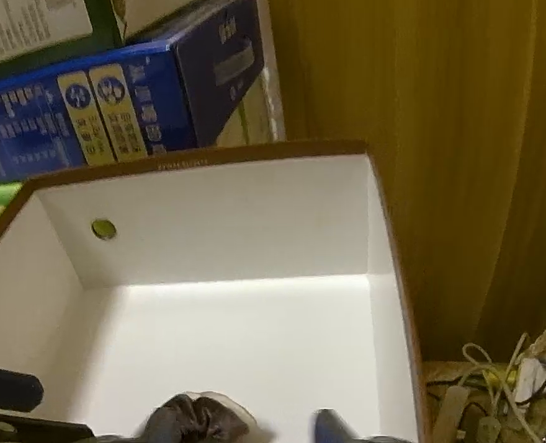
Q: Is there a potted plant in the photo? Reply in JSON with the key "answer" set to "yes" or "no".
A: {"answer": "no"}
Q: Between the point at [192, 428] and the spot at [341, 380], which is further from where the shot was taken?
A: That would be the spot at [341, 380].
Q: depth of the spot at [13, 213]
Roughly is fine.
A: The camera is 0.29 meters from the spot at [13, 213].
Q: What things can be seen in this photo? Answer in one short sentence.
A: A white open box with a brown rim, a crumpled dark item, a blue box with yellow panels, a green box, a brown curtain-like backdrop, some cables and dark gripper parts are in view.
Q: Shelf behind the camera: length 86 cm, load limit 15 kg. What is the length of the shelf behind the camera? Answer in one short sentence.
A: The shelf behind the camera is 86 cm long.
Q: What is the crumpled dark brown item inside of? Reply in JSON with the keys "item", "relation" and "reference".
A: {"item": "crumpled dark brown item", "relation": "in", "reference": "white open box with a brown rim"}
